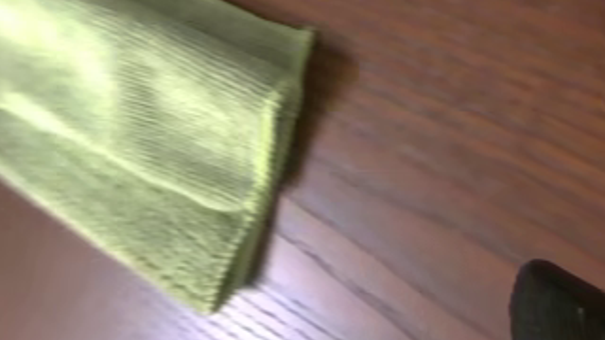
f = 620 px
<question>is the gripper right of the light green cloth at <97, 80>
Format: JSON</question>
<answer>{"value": true}</answer>
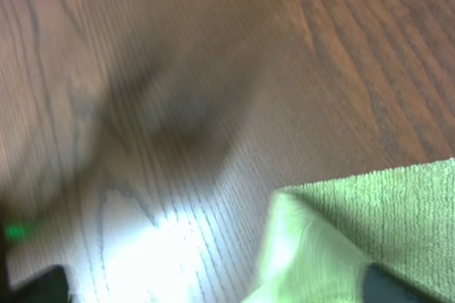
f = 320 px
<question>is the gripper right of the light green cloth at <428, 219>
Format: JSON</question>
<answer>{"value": false}</answer>
